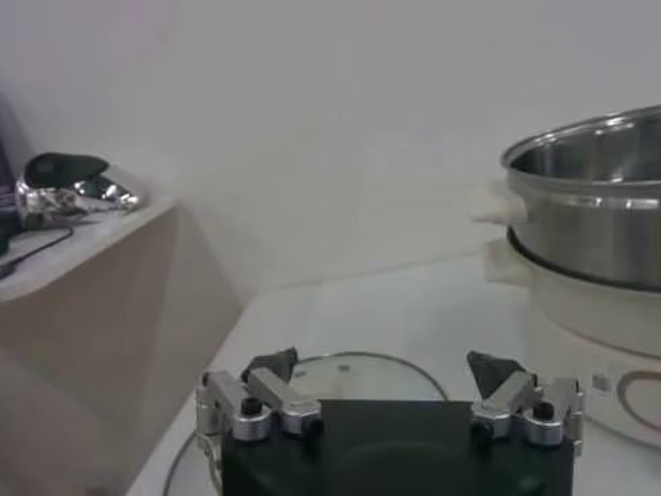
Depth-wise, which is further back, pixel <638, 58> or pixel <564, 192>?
pixel <638, 58>
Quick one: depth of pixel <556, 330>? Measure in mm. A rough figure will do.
around 360 mm
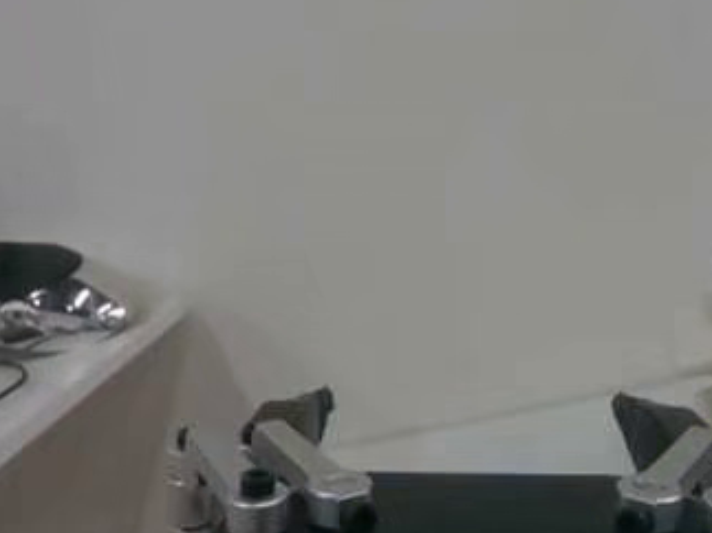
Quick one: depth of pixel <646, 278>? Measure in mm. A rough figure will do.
around 703 mm
